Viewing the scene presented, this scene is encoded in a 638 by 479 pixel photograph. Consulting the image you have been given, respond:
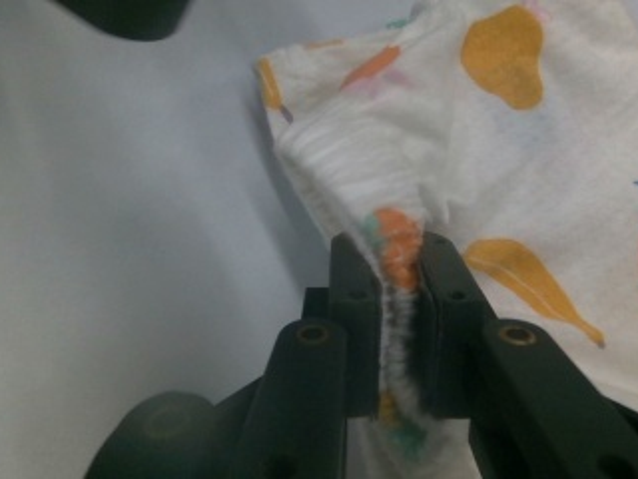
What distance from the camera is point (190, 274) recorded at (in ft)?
0.388

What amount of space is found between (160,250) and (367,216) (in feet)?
0.220

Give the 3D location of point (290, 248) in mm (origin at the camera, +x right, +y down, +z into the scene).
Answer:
(-8, 3, 122)

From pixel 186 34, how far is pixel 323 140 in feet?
0.308

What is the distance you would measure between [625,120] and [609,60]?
1.9 cm

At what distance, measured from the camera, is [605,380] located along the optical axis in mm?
85

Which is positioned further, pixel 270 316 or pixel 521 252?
pixel 270 316

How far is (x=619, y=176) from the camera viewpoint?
3.96 inches

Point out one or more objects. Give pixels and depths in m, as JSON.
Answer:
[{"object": "fruit-print cloth", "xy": [565, 158], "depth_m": 0.103}]

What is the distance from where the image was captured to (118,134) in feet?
0.436

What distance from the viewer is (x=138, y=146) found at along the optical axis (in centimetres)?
13.2

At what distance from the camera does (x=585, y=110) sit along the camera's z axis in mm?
109

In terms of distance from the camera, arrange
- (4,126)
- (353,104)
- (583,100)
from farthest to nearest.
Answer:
(4,126)
(583,100)
(353,104)

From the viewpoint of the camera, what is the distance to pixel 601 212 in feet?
0.317

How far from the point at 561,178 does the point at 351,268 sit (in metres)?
0.059

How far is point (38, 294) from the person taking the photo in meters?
0.115

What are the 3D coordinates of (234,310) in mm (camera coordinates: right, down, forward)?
(-22, 19, 115)

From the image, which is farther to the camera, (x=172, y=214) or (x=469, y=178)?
(x=172, y=214)
